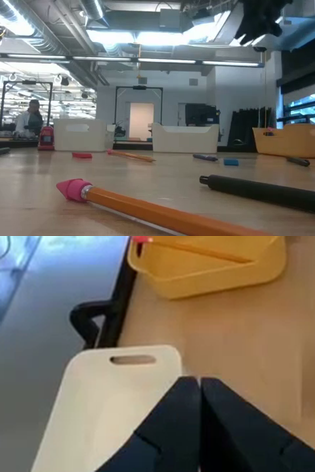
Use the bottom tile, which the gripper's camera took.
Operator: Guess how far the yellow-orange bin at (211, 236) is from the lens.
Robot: Around 677 millimeters.
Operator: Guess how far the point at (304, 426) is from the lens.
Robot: Around 473 millimeters.
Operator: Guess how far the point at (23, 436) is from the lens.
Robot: Around 1701 millimeters.
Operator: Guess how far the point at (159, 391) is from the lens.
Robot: Around 552 millimeters.
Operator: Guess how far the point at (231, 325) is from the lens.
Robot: Around 581 millimeters.
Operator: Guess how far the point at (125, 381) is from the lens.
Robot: Around 561 millimeters.
